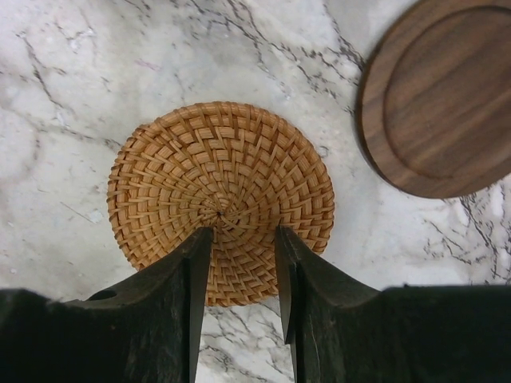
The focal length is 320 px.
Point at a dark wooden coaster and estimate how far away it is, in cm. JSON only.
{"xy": [433, 105], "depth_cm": 13.3}
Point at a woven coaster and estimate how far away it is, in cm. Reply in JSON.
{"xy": [226, 167], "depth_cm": 14.0}
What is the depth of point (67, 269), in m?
0.165
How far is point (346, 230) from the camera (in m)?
0.161
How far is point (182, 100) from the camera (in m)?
0.134
